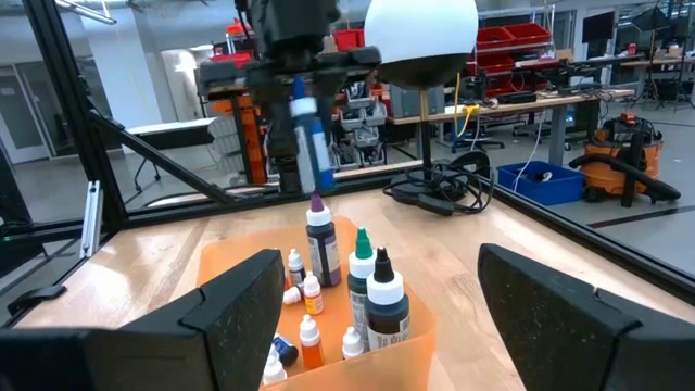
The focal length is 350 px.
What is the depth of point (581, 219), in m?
2.293
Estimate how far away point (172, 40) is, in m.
4.354
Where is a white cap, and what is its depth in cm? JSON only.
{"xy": [274, 370], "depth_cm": 27.3}
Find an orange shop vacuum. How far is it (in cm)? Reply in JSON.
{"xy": [619, 162], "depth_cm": 232.7}
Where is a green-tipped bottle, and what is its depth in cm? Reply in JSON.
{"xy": [363, 259], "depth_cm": 27.7}
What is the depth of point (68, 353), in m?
0.036
